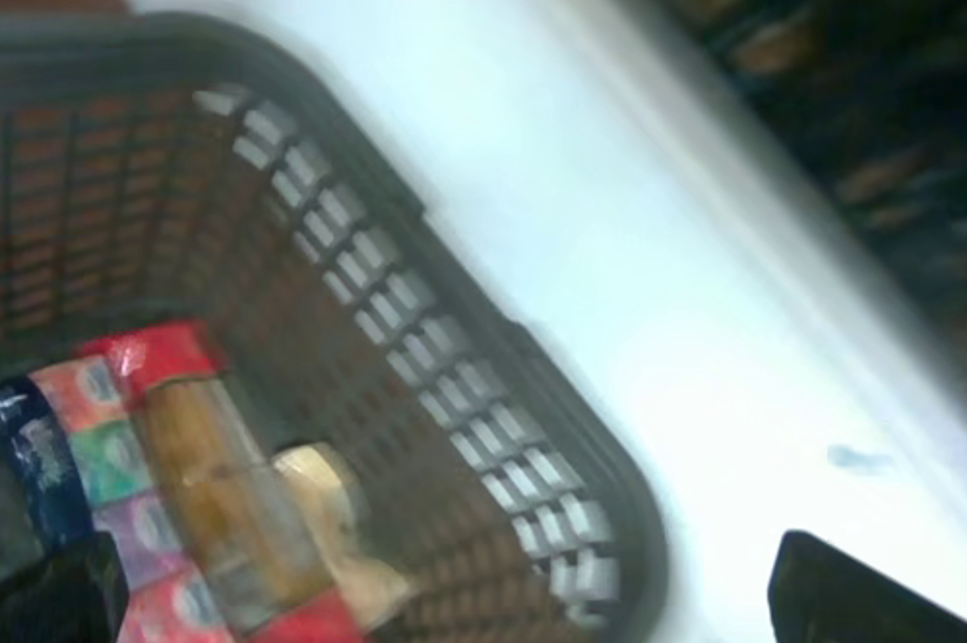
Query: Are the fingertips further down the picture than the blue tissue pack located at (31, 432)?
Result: Yes
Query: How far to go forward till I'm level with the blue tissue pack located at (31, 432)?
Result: 253 mm
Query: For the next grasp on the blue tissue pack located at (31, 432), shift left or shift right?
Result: Left
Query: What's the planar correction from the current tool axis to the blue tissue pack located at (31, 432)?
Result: 261 mm left and 146 mm down
